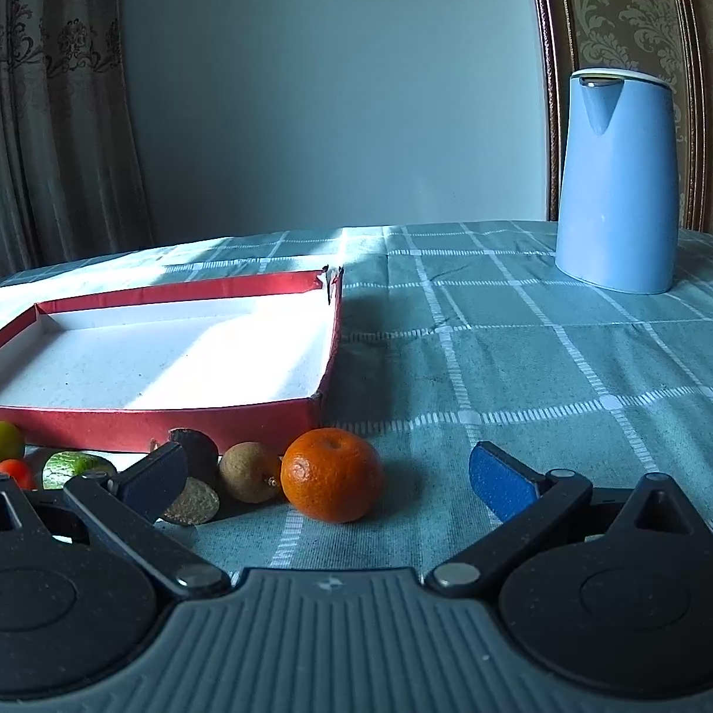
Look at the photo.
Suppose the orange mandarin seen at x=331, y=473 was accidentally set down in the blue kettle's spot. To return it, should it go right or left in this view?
Left
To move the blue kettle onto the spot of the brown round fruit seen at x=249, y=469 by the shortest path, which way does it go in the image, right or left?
Left
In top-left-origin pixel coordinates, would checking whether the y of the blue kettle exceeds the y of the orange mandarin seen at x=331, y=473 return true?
No
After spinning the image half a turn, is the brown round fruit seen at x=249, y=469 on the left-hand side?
No
